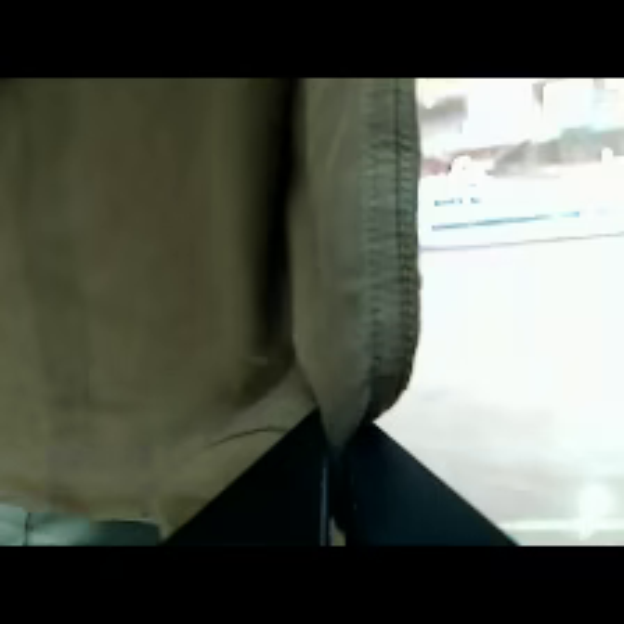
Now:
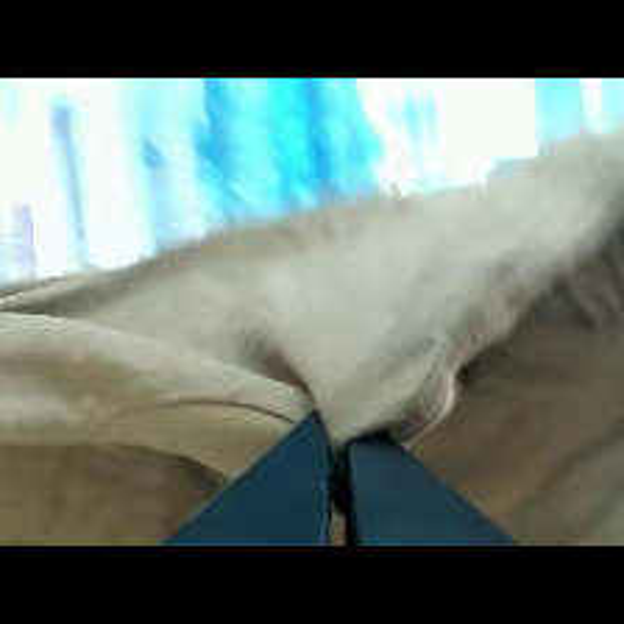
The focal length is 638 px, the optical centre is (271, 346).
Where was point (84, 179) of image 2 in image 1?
out of view
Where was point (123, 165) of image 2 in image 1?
out of view
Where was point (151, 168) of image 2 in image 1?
out of view
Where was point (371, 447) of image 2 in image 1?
on the gripper
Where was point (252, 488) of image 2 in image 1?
on the gripper
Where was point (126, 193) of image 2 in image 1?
out of view
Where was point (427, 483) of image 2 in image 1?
on the gripper
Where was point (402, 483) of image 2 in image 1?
on the gripper
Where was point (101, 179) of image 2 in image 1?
out of view
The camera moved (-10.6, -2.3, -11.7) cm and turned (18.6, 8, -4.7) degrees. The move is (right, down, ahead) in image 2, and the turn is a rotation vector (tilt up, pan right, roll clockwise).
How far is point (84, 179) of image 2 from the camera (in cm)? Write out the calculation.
Same point in image 1: out of view, so can't triangulate
Estimated depth ≈ 51.3 cm
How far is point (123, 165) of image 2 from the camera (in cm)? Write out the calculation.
Same point in image 1: out of view, so can't triangulate
Estimated depth ≈ 49.6 cm
